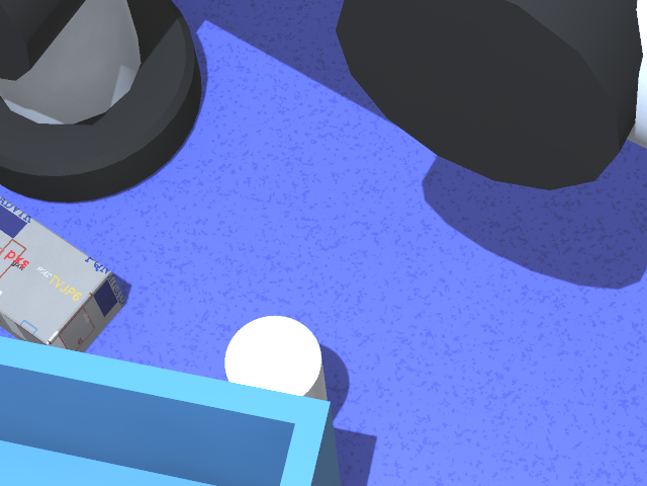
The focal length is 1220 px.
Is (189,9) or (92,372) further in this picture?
(189,9)

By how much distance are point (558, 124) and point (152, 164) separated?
299 millimetres

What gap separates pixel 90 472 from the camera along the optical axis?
573mm

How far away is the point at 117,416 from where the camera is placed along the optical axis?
19.73 inches

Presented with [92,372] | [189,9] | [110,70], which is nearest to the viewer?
[92,372]

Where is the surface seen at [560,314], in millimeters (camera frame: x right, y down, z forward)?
(117, 35, 601)

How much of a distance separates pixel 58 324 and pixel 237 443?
0.121m

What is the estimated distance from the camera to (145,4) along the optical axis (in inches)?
25.78

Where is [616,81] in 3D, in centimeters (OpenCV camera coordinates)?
(8.7, -4.8, 36.2)

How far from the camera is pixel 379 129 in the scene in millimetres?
654

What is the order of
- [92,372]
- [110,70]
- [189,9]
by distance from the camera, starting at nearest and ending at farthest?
[92,372] < [110,70] < [189,9]

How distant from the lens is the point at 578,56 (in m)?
0.352

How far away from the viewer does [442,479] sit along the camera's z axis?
566 mm

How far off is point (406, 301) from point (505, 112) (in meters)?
0.225

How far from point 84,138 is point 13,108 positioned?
0.133ft

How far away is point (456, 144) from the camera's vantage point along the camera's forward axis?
1.403 ft

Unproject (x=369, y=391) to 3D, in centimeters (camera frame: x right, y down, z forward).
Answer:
(2.2, 7.1, 58.7)

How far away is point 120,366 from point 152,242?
16.7cm

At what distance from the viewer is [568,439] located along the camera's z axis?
572 mm

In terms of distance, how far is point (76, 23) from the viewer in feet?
1.844

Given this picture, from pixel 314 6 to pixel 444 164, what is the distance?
0.126 m

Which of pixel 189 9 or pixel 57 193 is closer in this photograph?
pixel 57 193
